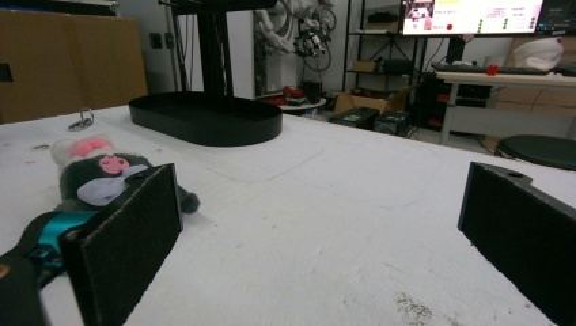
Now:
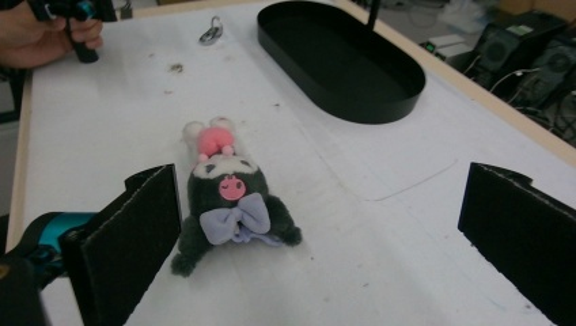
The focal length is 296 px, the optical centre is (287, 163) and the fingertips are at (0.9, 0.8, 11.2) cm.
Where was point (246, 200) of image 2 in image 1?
[131, 169]
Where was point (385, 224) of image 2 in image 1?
[279, 190]
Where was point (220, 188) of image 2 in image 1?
[100, 164]
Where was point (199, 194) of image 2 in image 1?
[75, 175]
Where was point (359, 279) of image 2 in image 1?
[266, 225]
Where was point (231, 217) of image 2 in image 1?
[116, 181]
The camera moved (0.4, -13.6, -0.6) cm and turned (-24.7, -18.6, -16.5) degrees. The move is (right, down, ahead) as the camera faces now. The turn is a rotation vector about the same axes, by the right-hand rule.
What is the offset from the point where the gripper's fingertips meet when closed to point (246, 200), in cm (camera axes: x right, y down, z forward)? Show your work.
Same point in image 1: (131, 169)
Lens distortion: small
With the camera's turn undone = (131, 169) rotated by (24.7, 18.6, 16.5) degrees = (252, 9)
Disparity in y = 9 − 200 = -191 px
Pixels from centre = 9 − 163 = -154 px
Depth = (focal length × move down − pixels from centre × move ahead) / disparity = (296 × (-13.6) − (-154) × (-0.6)) / (-191) = (-4025.6 − 92.4) / (-191) = -4118 / (-191) = 21.6 cm
Right of the camera = (x − centre x) × depth / focal length = (246 − 287) × 21.6 / 296 = -3.0 cm
Down from the camera = (y − centre y) × depth / focal length = (200 − 163) × 21.6 / 296 = 2.7 cm
From the fingertips = (right, down, depth) − fingertips = (-3.0, 2.7, 21.6) − (0.9, 0.8, 11.2) = (-3.9, 1.9, 10.4) cm
Between the fingers? no
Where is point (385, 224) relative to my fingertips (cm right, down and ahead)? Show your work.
Same point in image 1: (279, 190)
Lens distortion: small
With the camera's turn undone = (279, 190) rotated by (24.7, 18.6, 16.5) degrees = (392, 69)
Disparity in y = 69 − 224 = -155 px
Pixels from centre = 69 − 163 = -94 px
Depth = (focal length × move down − pixels from centre × move ahead) / disparity = (296 × (-13.6) − (-94) × (-0.6)) / (-155) = (-4025.6 − 56.4) / (-155) = -4082 / (-155) = 26.3 cm
Right of the camera = (x − centre x) × depth / focal length = (385 − 287) × 26.3 / 296 = 8.7 cm
Down from the camera = (y − centre y) × depth / focal length = (224 − 163) × 26.3 / 296 = 5.4 cm
From the fingertips = (right, down, depth) − fingertips = (8.7, 5.4, 26.3) − (0.9, 0.8, 11.2) = (7.8, 4.6, 15.1) cm
Between the fingers? no
